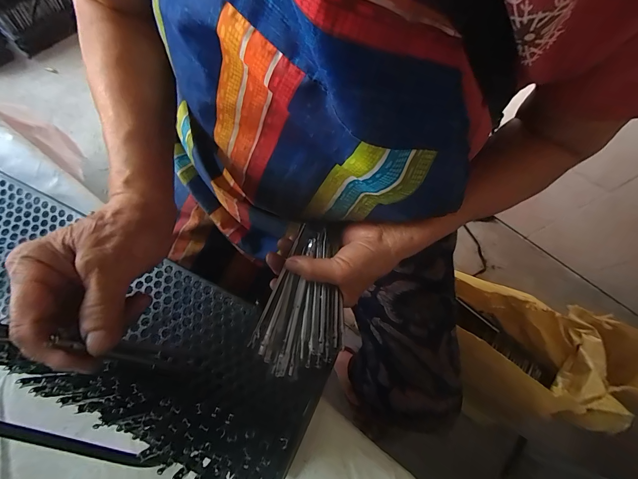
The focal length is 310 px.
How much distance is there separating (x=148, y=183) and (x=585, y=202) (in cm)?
103.3

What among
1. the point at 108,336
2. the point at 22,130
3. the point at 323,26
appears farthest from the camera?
the point at 22,130

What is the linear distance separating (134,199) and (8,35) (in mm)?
1609

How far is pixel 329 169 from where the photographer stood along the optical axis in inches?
10.09

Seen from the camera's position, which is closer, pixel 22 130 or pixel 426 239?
pixel 426 239

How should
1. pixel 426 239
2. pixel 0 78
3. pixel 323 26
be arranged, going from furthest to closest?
pixel 0 78 > pixel 426 239 > pixel 323 26

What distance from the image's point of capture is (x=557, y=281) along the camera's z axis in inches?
40.38

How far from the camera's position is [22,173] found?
43.7 cm

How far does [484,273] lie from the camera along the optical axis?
1.003 m

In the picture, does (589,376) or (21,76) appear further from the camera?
(21,76)

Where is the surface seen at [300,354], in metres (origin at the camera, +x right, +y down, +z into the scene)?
(-0.018, 0.108, 0.287)

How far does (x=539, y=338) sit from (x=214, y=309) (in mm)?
731

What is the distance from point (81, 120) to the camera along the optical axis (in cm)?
115.5

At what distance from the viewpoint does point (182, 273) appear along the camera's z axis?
0.316 m

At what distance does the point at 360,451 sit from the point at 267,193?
0.990 ft

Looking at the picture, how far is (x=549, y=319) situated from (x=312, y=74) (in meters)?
0.761

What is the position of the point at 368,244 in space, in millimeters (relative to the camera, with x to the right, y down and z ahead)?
(48, 5, 294)

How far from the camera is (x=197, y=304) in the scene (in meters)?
0.307

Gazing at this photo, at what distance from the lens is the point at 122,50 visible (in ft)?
0.842

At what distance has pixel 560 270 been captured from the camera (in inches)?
40.75

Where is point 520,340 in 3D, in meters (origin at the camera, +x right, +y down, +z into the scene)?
(0.482, 0.242, 0.731)

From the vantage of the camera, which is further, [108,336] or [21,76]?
[21,76]

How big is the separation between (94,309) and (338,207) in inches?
7.73
